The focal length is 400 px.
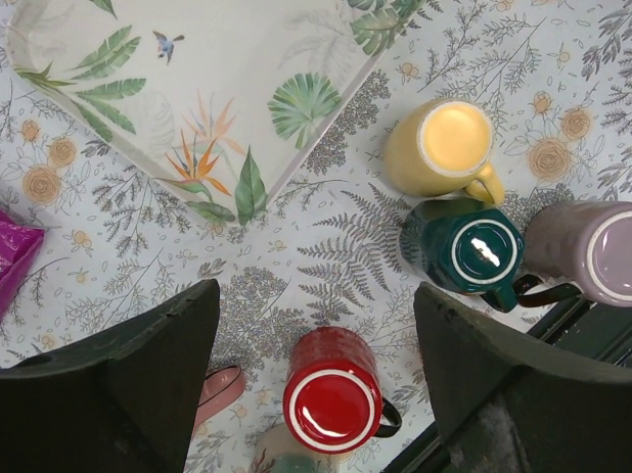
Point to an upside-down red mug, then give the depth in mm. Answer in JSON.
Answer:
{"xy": [330, 396], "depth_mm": 321}

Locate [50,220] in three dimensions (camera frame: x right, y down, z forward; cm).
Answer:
(-27.3, -1.7, 40.9)

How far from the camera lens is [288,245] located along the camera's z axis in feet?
1.31

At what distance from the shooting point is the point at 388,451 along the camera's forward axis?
1.347ft

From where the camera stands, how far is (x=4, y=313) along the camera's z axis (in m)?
0.41

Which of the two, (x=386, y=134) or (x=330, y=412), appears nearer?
(x=330, y=412)

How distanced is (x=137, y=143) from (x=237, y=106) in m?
0.11

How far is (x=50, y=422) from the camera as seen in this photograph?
5.7cm

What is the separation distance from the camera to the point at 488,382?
84mm

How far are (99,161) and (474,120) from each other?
0.35 meters

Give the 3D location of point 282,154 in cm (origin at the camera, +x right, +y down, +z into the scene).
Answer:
(-3.2, -8.0, 39.0)

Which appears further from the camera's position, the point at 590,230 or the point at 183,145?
the point at 183,145

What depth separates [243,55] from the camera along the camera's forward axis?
0.38 metres

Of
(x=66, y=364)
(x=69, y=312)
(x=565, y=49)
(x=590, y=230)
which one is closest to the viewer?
(x=66, y=364)

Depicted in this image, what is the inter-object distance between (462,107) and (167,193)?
0.937 feet

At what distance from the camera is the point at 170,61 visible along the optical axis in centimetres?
38.7

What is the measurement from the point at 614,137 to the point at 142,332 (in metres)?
0.45

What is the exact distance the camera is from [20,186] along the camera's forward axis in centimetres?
40.8
